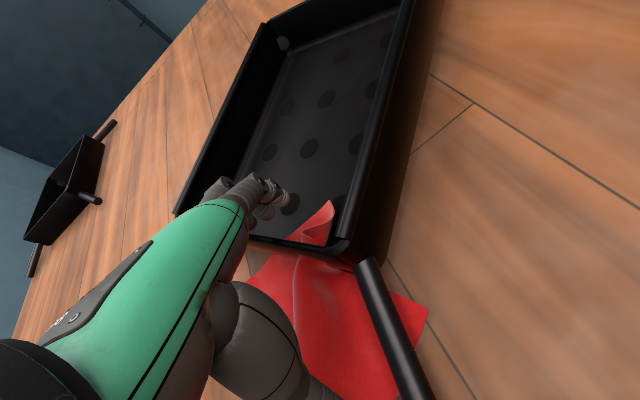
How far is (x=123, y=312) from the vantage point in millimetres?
72

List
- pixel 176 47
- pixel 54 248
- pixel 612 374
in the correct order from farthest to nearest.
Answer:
pixel 176 47
pixel 54 248
pixel 612 374

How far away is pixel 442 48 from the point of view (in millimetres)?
242

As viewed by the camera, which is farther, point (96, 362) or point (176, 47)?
point (176, 47)

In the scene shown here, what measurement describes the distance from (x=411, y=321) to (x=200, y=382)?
0.412 feet

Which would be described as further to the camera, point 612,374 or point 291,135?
point 291,135

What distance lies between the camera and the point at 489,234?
0.541 ft

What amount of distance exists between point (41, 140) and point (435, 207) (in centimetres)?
197.1

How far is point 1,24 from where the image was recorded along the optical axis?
1164 millimetres

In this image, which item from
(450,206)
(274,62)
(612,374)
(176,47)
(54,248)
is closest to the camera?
(612,374)

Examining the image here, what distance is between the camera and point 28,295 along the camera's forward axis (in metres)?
0.611

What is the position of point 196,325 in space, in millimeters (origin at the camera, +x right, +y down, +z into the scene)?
(-33, 33, 79)

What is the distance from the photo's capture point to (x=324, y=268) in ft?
0.641

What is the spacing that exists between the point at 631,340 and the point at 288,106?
1.010 ft

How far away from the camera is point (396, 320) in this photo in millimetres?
158

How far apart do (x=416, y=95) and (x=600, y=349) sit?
0.172m

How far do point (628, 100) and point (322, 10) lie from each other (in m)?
0.269

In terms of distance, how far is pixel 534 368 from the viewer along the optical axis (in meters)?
0.132

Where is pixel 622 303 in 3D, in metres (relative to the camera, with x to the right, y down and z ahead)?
(0.127, 0.043, 0.125)

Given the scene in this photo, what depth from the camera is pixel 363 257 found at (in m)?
0.171

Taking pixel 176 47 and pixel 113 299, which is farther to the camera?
pixel 176 47

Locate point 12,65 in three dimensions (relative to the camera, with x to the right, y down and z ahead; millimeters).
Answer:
(-1296, -567, 1255)

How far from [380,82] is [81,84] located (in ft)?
5.652
